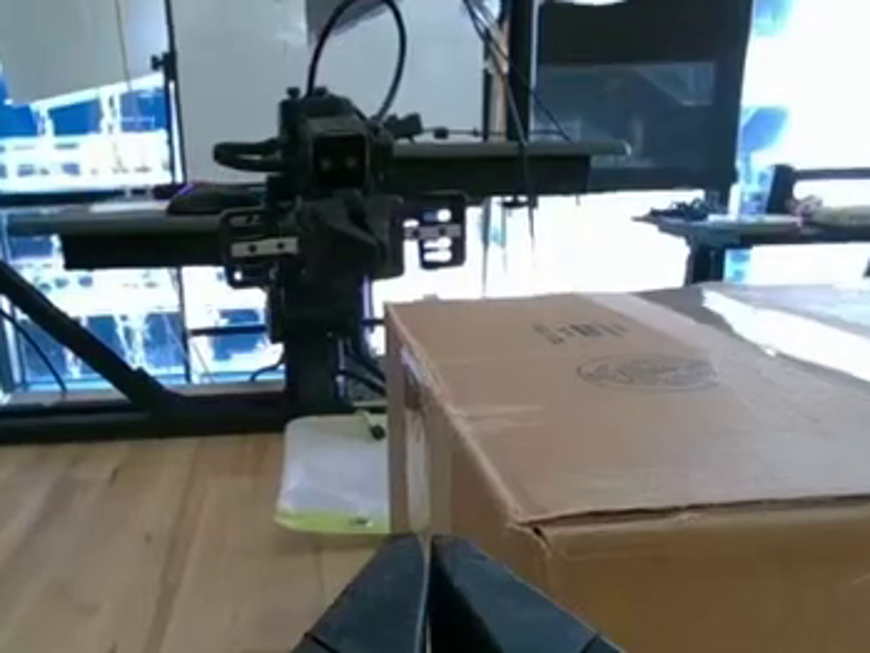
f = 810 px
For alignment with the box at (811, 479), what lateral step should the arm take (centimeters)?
9.2 cm to the right
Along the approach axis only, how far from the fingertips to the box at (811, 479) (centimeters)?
6.9 cm
